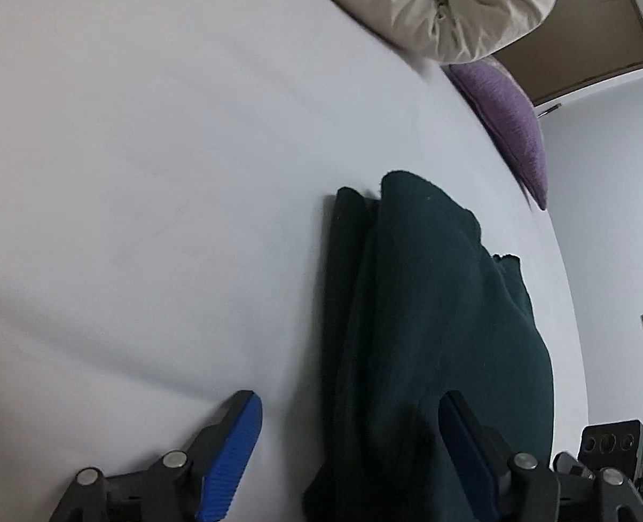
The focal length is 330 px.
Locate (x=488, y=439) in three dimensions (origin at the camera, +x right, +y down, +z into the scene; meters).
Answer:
(0.047, 0.049, 0.073)

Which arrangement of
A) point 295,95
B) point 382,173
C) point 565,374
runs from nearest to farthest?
point 295,95 → point 382,173 → point 565,374

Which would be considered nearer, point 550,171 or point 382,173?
point 382,173

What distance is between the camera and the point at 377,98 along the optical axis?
0.863 feet

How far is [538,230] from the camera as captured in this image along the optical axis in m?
0.68

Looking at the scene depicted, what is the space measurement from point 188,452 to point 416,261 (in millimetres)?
108

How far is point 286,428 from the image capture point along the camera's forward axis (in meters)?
0.10

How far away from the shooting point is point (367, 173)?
0.20 metres

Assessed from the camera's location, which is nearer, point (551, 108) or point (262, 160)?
point (262, 160)

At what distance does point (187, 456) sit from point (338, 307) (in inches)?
3.48

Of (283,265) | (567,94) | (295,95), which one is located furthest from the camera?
(567,94)

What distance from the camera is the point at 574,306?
1.35m

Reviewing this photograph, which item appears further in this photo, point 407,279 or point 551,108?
point 551,108

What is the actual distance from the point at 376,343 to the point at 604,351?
1712mm

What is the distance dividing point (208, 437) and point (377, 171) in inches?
7.37

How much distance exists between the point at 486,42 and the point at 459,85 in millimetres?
349

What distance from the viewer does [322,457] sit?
10.9 cm

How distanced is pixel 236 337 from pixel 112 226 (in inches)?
2.24

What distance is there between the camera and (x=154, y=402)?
0.08 m

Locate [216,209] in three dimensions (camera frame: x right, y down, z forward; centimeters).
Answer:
(-4.0, -2.0, 11.9)

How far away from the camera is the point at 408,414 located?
102 mm

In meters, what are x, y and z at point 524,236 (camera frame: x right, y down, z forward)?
(0.372, -0.057, 0.522)

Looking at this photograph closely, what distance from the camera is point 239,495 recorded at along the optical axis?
0.08 metres
